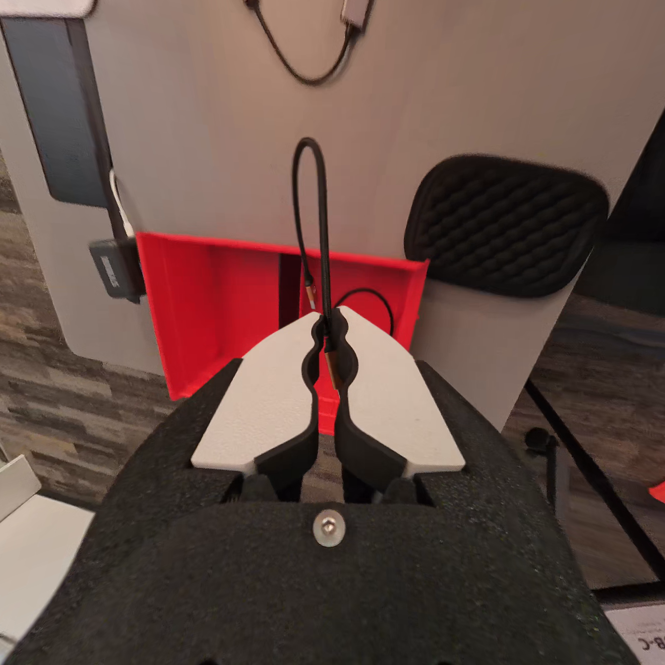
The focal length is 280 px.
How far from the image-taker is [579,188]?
10.40 inches

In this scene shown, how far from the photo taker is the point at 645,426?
3.608 feet

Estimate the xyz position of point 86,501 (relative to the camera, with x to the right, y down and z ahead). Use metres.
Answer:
(-2.075, 1.425, 2.355)

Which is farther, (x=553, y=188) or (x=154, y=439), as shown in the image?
(x=553, y=188)

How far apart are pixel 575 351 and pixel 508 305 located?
985 millimetres

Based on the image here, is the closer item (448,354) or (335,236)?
(335,236)

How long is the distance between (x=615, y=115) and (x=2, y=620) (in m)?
3.33

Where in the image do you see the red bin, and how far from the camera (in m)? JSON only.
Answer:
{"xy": [187, 306], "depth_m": 0.359}

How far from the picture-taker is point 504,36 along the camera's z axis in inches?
9.58

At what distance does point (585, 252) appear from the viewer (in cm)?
28.3

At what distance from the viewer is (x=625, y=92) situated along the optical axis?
0.24 meters

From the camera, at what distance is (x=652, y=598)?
15.73 inches

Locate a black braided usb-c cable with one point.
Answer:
(325, 230)

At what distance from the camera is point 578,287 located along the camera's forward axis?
40.9 centimetres

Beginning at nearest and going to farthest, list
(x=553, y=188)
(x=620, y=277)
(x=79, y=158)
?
(x=553, y=188), (x=79, y=158), (x=620, y=277)

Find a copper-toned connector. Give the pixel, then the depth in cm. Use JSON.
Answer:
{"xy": [311, 292], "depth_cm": 32.9}

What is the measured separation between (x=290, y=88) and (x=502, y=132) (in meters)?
0.22

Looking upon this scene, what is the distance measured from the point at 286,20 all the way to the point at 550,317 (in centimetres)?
41.7

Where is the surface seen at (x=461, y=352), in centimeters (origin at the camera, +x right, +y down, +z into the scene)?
(17.1, 2.6, 36.9)

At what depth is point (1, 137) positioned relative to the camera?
1.233ft
